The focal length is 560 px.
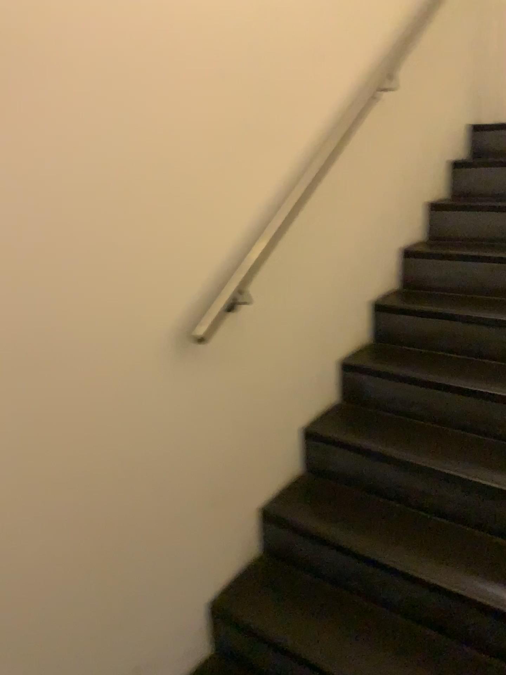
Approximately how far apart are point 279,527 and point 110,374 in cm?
85

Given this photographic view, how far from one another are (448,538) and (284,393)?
0.65 metres

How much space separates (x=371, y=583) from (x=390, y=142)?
1625 millimetres

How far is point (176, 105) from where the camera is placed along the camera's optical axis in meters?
1.29

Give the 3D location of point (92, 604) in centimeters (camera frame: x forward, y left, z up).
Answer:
(131, 37, -64)

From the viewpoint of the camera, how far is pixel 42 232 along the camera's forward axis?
3.49 ft

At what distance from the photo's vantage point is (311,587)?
169 cm

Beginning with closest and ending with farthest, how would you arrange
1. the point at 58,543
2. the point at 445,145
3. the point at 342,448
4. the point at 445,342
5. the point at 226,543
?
the point at 58,543
the point at 226,543
the point at 342,448
the point at 445,342
the point at 445,145

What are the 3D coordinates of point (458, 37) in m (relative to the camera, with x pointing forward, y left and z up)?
(2.72, -1.00, 1.41)

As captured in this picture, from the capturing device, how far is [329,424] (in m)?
2.00

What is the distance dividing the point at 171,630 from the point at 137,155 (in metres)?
1.26

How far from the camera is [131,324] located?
50.5 inches

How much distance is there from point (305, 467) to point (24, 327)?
1.21m

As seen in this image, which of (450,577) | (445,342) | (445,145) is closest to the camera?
(450,577)

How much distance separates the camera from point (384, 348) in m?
2.21

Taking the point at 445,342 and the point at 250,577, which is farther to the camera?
the point at 445,342

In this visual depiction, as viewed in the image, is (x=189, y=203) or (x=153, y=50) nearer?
(x=153, y=50)

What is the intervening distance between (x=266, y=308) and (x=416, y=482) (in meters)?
0.71

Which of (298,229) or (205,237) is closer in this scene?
(205,237)

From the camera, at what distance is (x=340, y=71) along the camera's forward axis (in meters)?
1.86

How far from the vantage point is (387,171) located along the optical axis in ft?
7.46

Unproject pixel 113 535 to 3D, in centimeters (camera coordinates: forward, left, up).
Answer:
(133, 33, -48)

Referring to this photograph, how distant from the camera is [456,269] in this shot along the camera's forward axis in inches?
89.6
